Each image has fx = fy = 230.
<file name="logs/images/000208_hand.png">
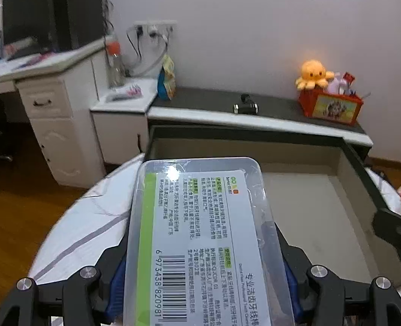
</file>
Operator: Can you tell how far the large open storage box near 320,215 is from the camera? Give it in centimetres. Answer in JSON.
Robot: {"value_cm": 26.1}
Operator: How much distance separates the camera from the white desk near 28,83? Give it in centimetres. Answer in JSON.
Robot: {"value_cm": 78.8}
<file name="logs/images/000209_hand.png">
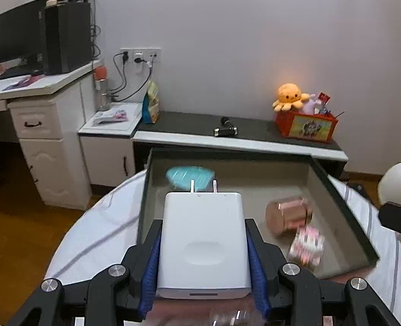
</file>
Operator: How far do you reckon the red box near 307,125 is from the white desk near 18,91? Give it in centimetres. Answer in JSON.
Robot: {"value_cm": 149.2}
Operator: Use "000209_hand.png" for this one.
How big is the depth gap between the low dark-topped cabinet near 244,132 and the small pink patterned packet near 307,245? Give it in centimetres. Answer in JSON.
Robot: {"value_cm": 98.4}
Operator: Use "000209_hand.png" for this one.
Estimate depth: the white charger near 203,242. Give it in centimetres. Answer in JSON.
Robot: {"value_cm": 9.4}
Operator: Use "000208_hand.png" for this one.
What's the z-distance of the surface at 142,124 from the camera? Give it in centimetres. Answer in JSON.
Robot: {"value_cm": 107.9}
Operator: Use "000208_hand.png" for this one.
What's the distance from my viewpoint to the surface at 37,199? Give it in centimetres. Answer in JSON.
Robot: {"value_cm": 112.2}
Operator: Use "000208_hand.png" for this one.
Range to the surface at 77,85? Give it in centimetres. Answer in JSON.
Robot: {"value_cm": 90.0}
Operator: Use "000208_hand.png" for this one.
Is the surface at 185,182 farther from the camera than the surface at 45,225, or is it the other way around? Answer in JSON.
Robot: {"value": "surface at 45,225"}
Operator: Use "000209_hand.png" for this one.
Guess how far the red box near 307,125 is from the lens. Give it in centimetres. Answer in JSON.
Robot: {"value_cm": 120.4}
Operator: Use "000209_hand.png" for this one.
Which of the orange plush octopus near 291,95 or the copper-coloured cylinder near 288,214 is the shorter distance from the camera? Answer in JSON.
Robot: {"value": "copper-coloured cylinder"}
